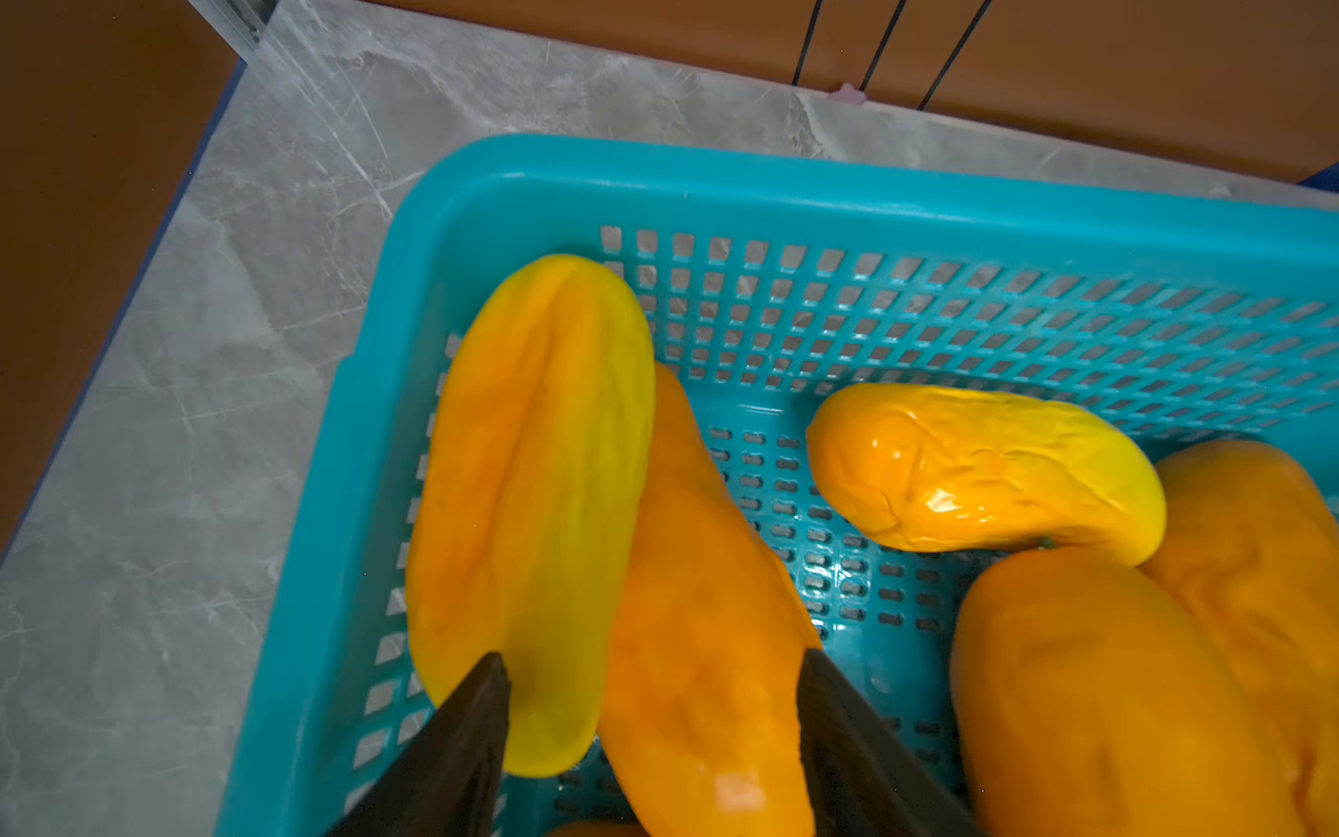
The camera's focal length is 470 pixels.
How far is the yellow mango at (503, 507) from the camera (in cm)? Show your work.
True size: about 5.0 cm
Edges: (423, 491), (633, 533)
Size in the image = sqrt((633 - 423)^2 + (533 - 491)^2) = 214 px
Depth = focal length * true size / size in the image = 470 * 5.0 / 214 = 11.0 cm
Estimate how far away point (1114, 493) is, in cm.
15.3
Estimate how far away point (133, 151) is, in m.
0.265
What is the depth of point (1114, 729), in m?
0.119
